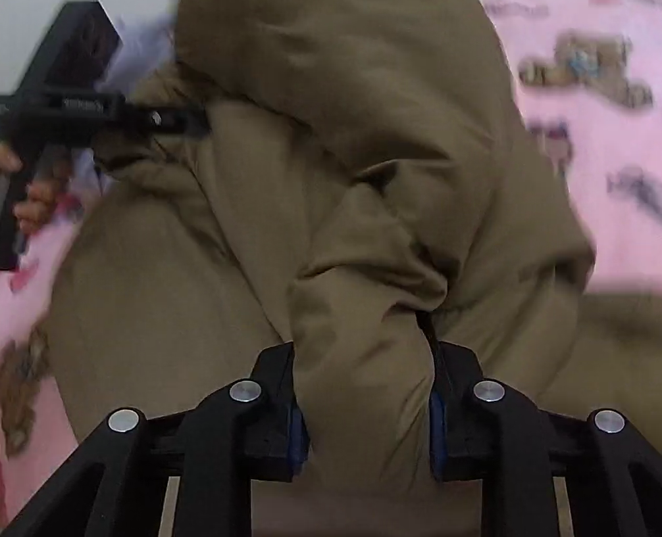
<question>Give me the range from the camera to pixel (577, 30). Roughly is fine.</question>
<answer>The camera is separated from pixel (577, 30) by 49 centimetres.</answer>
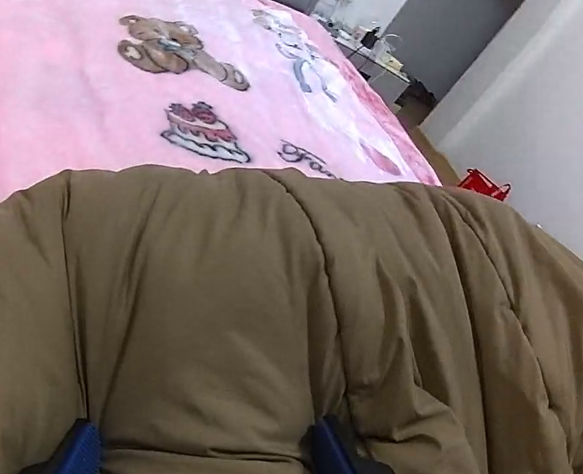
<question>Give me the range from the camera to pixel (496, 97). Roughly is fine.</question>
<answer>The camera is separated from pixel (496, 97) by 240 centimetres.</answer>
